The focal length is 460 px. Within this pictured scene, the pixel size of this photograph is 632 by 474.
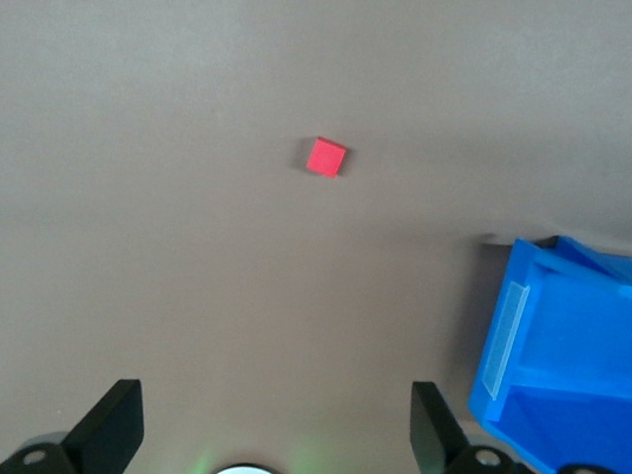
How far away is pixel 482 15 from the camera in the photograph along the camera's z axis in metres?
0.500

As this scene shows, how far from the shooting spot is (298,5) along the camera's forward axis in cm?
49.5

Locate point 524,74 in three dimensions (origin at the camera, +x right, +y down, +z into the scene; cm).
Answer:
(23.5, -18.3, 51.9)

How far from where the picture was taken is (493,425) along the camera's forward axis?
56.1 centimetres

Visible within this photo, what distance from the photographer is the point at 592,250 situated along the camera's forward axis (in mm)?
532

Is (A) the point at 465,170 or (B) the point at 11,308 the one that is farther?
(B) the point at 11,308

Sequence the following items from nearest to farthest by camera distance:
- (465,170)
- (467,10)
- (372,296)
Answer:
(467,10) < (465,170) < (372,296)

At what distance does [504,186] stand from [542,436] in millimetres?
304

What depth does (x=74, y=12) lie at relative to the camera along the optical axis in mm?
498

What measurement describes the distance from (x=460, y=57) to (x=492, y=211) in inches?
7.30

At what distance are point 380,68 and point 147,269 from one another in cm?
37.9

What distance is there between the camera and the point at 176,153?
54.5 cm

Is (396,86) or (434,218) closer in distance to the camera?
(396,86)

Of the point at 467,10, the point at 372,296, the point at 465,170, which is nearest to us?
the point at 467,10

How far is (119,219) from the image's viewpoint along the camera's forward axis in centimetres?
57.0

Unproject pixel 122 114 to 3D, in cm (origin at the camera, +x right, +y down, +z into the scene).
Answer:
(-22.8, -14.4, 53.1)

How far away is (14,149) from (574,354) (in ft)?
2.501

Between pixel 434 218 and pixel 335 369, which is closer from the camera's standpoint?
pixel 434 218

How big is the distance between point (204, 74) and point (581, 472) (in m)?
0.515

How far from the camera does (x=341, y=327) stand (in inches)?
24.03

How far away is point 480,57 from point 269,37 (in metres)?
0.237

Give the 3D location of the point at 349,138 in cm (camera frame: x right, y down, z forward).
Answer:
(3.9, -11.6, 54.0)

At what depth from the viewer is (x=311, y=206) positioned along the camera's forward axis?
56.4 centimetres
